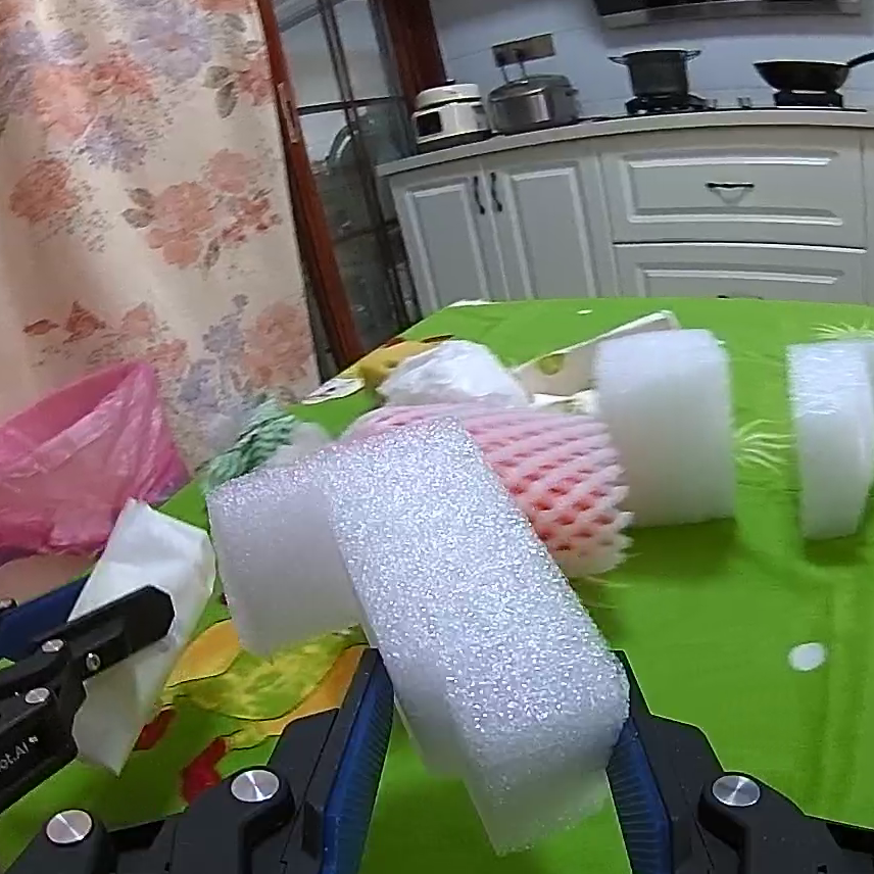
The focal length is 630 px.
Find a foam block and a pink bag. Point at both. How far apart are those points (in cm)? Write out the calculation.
Foam block: at (662, 386), depth ≈ 22.1 cm
Pink bag: at (49, 479), depth ≈ 32.4 cm
Difference in the image plane ≈ 33.8 cm
Depth difference = 32.4 - 22.1 = 10.3 cm
Total distance = √(difference in the image plane² + depth difference²) = √(33.8² + 10.3²) = 35.3 cm
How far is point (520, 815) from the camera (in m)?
0.099
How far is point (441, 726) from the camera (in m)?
0.093
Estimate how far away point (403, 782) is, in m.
0.181
